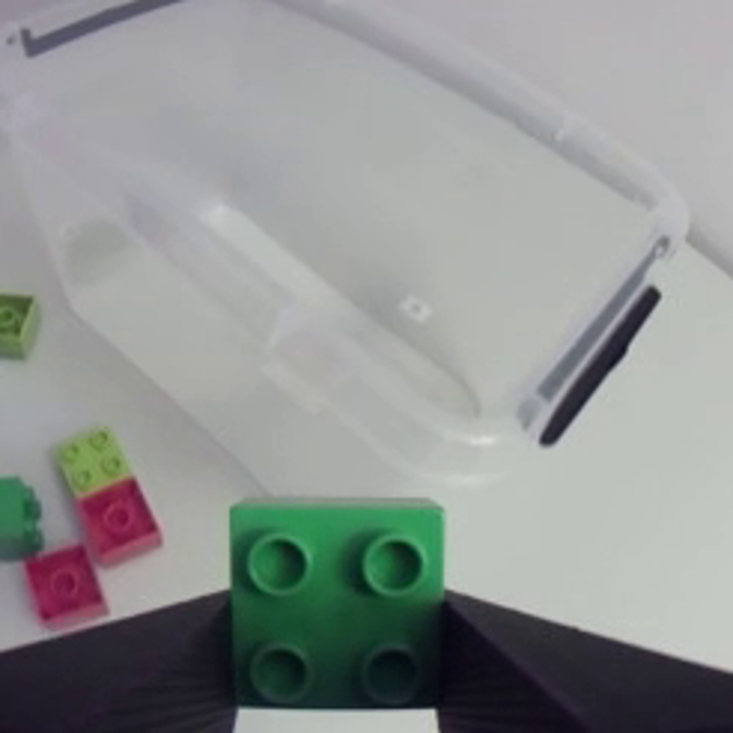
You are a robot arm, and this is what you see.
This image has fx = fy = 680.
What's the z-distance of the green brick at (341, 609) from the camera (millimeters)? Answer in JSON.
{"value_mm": 96}
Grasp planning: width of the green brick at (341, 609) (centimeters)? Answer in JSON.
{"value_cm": 3.1}
